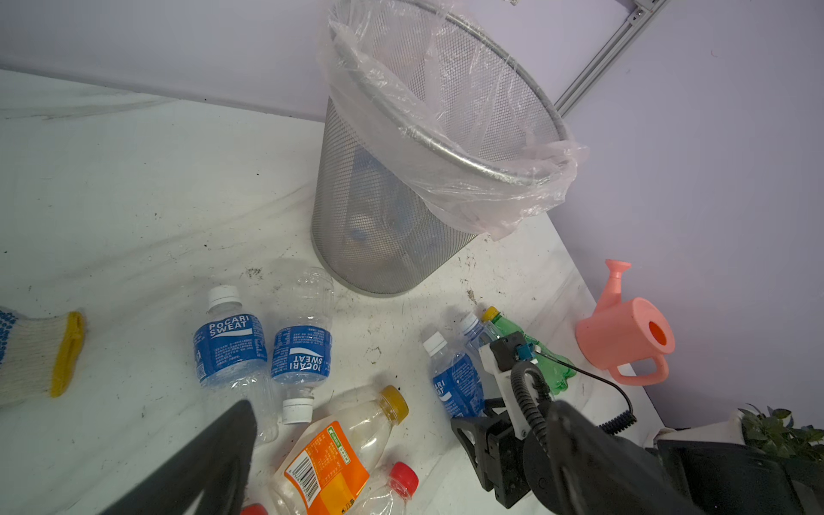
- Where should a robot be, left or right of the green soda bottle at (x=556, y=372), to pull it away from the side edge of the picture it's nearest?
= left
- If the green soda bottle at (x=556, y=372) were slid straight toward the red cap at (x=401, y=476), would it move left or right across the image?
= left
